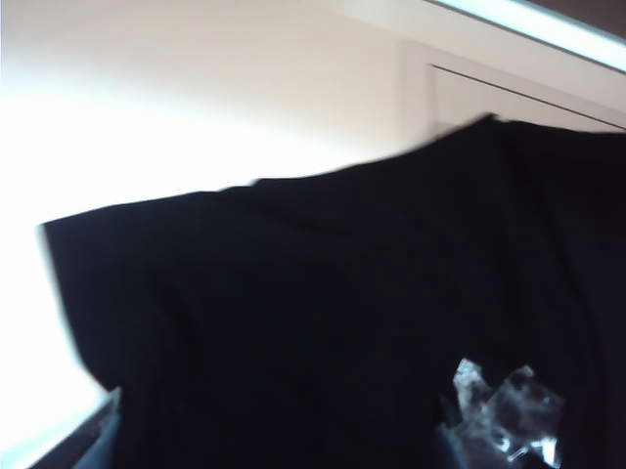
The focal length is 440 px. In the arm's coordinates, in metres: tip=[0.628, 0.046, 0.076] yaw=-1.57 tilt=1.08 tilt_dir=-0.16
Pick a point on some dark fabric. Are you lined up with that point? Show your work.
Dark fabric: pixel (279, 322)
Spot straight below the gripper: (256, 429)
Error right in the picture ≈ 0.003 m
Error up in the picture ≈ 0.028 m
Picture right, in the arm's axes = (cos(yaw), sin(yaw)) = (cos(-1.57), sin(-1.57)) = (0.001, -1.000)
Picture up, in the arm's axes = (-sin(yaw), cos(yaw)) = (1.000, 0.001)
Move = error right × picture right + error up × picture up = 0.003 × (0.001, -1.000) + 0.028 × (1.000, 0.001) = (0.028, -0.003) m
New position = tip + move = (0.628, 0.046) + (0.028, -0.003) = (0.656, 0.043) m
Distance to move = √(0.028² + (-0.003)²) = 0.028 m
Lined up (within 0.02 m)? 0.028 ≥ 0.02, so no
